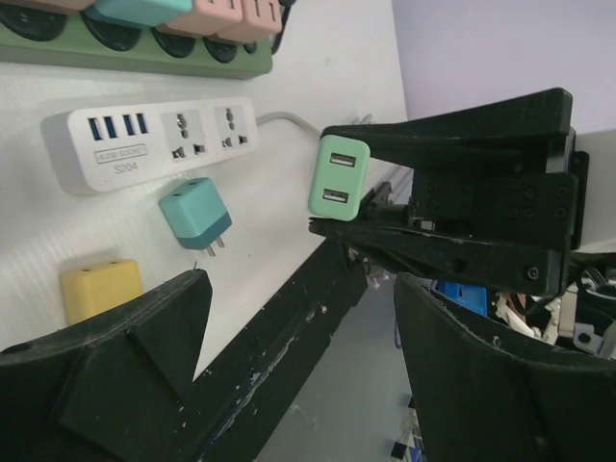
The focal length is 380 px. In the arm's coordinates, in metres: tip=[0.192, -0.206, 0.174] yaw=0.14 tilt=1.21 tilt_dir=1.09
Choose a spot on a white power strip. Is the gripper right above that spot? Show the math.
White power strip: pixel (106, 149)
Where the gripper would land: (85, 253)
Gap right in the picture ≈ -0.002 m
Gap up in the picture ≈ 0.063 m
Picture right, in the arm's axes = (cos(yaw), sin(yaw)) = (cos(0.14), sin(0.14)) = (0.990, 0.140)
Picture up, in the arm's axes = (-sin(yaw), cos(yaw)) = (-0.140, 0.990)
Move = gap right × picture right + gap up × picture up = -0.002 × (0.990, 0.140) + 0.063 × (-0.140, 0.990) = (-0.011, 0.062) m
New position = tip + move = (0.192, -0.206) + (-0.011, 0.062) = (0.181, -0.144) m
Length of the move = √((-0.011)² + 0.062²) = 0.063 m
Lined up (within 0.02 m)? 0.063 ≥ 0.02, so no
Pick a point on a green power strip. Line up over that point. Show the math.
Green power strip: pixel (75, 48)
Where the gripper would land: (85, 253)
Gap right in the picture ≈ -0.019 m
Gap up in the picture ≈ 0.117 m
Picture right, in the arm's axes = (cos(yaw), sin(yaw)) = (cos(0.14), sin(0.14)) = (0.990, 0.140)
Picture up, in the arm's axes = (-sin(yaw), cos(yaw)) = (-0.140, 0.990)
Move = gap right × picture right + gap up × picture up = -0.019 × (0.990, 0.140) + 0.117 × (-0.140, 0.990) = (-0.035, 0.113) m
New position = tip + move = (0.192, -0.206) + (-0.035, 0.113) = (0.157, -0.093) m
Length of the move = √((-0.035)² + 0.113²) = 0.118 m
Lined up before the move (within 0.02 m)? 0.118 ≥ 0.02, so no
